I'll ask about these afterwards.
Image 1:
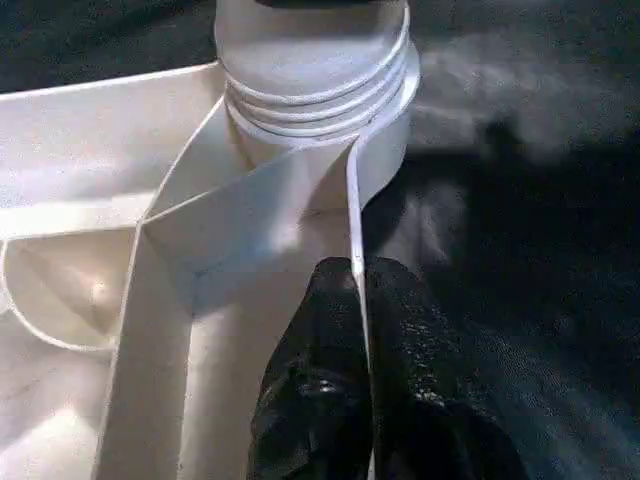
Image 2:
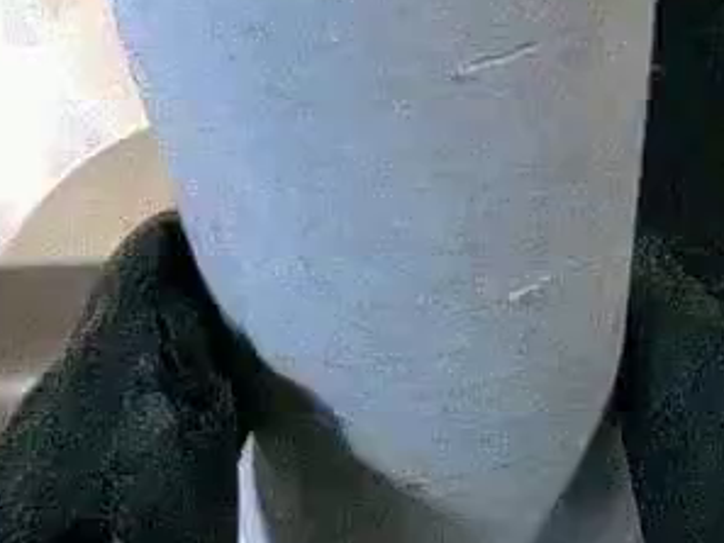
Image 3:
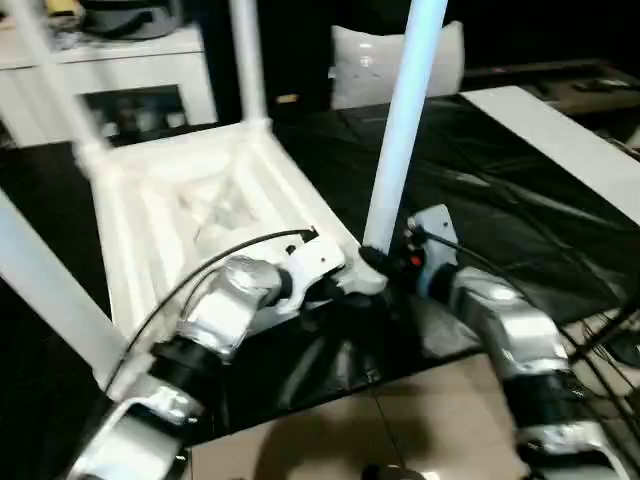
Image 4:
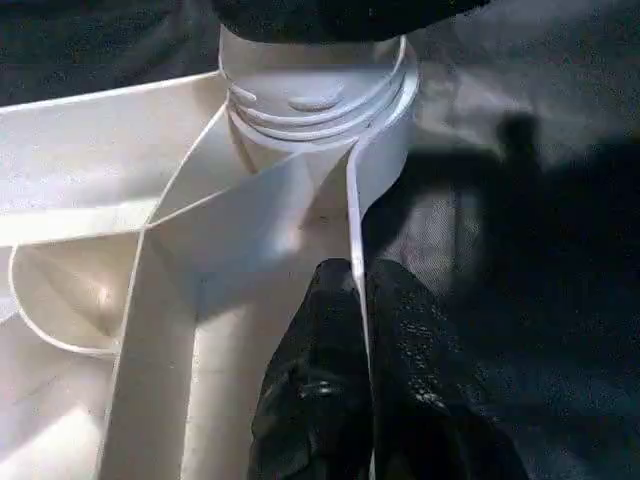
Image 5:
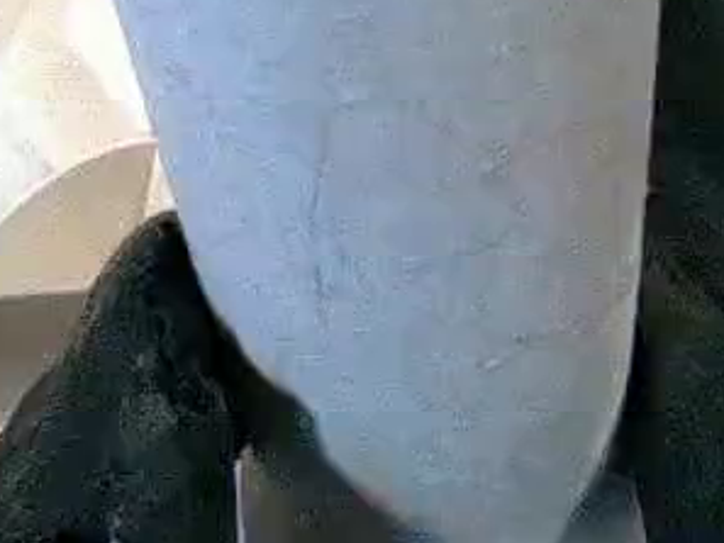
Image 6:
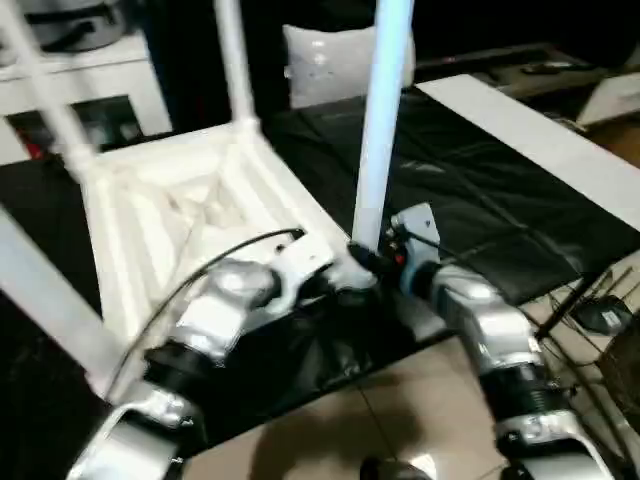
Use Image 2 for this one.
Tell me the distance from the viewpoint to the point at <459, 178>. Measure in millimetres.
69 millimetres or so.
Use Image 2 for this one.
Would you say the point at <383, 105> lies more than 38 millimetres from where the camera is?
yes
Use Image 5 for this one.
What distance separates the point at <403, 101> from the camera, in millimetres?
Estimated at 63 millimetres.
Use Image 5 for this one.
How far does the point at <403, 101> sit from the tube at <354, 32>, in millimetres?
Approximately 6 millimetres.
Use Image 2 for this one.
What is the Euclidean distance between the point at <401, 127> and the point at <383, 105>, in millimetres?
Somewhere around 2 millimetres.
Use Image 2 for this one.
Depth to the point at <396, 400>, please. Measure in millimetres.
83 millimetres.
